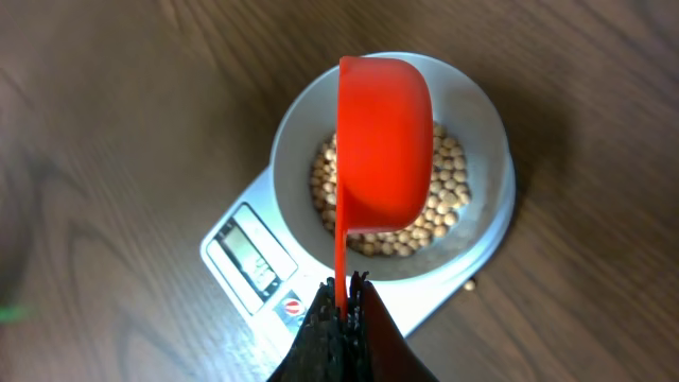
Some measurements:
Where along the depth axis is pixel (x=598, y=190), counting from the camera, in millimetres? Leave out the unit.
215

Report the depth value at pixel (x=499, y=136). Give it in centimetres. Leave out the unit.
15.8

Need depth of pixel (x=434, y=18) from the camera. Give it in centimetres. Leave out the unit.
26.7

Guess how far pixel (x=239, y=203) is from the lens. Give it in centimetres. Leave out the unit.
26.4

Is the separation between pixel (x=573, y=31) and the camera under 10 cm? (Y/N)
N

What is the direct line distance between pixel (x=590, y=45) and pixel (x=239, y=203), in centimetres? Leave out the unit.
27.2

